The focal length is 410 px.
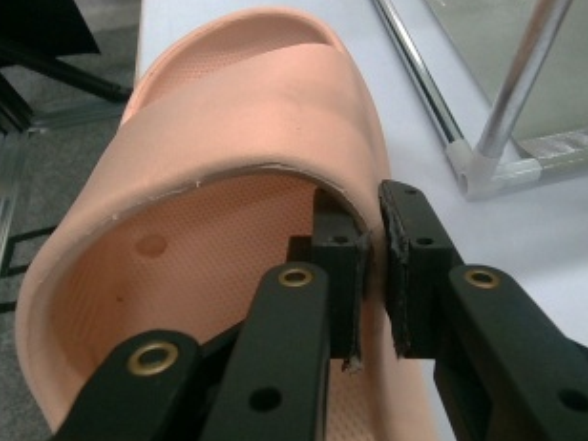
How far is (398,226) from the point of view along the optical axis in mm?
87

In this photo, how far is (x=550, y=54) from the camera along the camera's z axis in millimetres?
225

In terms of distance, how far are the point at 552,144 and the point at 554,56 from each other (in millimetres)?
75

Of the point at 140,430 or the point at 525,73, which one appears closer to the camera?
the point at 140,430

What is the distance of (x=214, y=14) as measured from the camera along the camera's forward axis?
28.1 cm

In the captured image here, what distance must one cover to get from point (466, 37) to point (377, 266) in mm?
210

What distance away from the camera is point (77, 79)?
117.5cm

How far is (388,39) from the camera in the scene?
24.8 cm

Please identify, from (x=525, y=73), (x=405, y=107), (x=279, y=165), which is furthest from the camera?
(x=405, y=107)

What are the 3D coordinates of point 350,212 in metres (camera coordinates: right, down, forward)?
(0.013, -0.002, 0.093)

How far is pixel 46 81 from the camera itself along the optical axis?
1331 mm

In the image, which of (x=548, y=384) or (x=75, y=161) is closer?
(x=548, y=384)

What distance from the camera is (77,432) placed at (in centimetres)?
5.1

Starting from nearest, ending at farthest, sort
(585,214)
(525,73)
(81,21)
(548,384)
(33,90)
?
(548,384)
(525,73)
(585,214)
(81,21)
(33,90)

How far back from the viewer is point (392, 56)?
0.788ft

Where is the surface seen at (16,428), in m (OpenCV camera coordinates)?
(-0.499, 0.377, 0.798)

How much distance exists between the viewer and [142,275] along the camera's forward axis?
146mm

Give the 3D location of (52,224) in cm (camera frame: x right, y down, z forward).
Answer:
(-57.5, 0.9, 105.1)

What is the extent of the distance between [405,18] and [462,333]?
247 mm

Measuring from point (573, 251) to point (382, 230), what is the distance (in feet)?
0.394

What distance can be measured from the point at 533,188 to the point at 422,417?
0.415 feet

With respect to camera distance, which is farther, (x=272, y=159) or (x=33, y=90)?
(x=33, y=90)

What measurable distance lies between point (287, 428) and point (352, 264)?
3.8cm
